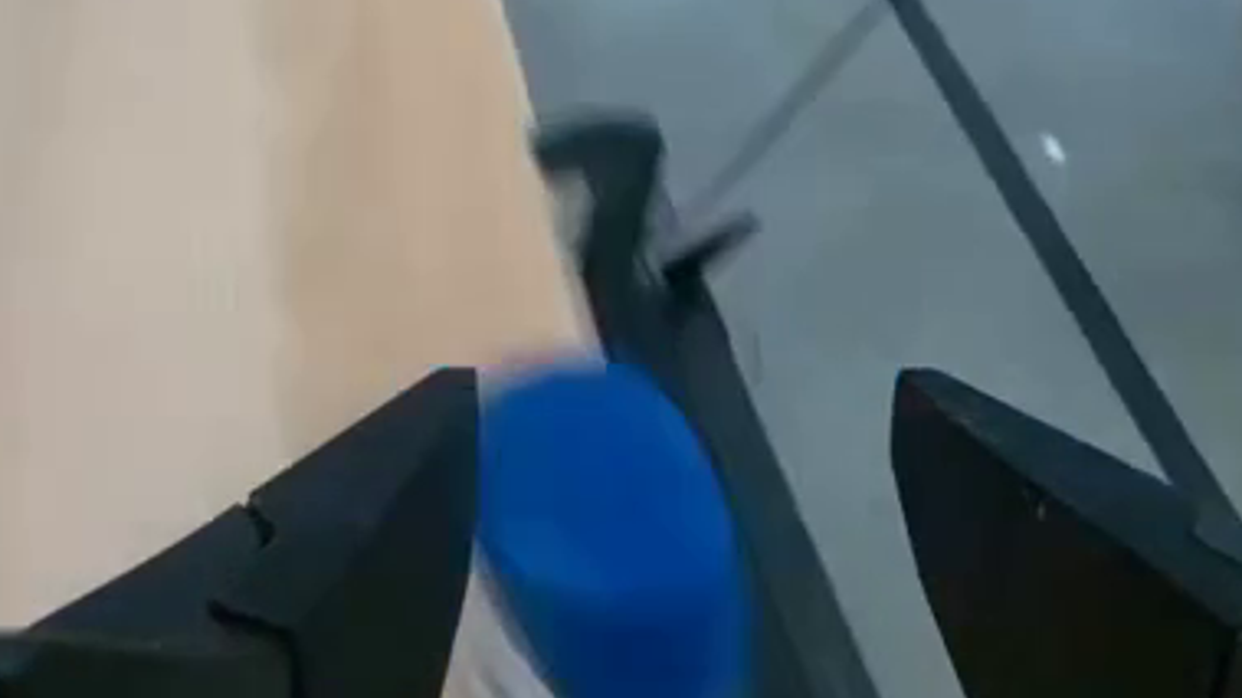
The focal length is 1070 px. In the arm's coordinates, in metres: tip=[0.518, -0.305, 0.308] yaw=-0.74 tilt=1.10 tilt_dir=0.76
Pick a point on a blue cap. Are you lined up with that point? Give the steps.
Blue cap: pixel (607, 542)
Spot straight below the gripper: (614, 644)
Error right in the picture ≈ -0.001 m
Error up in the picture ≈ 0.014 m
Picture right, in the arm's axes = (cos(yaw), sin(yaw)) = (cos(-0.74), sin(-0.74)) = (0.738, -0.674)
Picture up, in the arm's axes = (-sin(yaw), cos(yaw)) = (0.674, 0.738)
Move = error right · picture right + error up · picture up = -0.001 · (0.738, -0.674) + 0.014 · (0.674, 0.738) = (0.009, 0.011) m
Target = tip + move = (0.518, -0.305) + (0.009, 0.011) = (0.527, -0.294) m
Distance to move = √(0.009² + 0.011²) = 0.014 m
Lined up (within 0.02 m)? 0.014 < 0.02, so yes
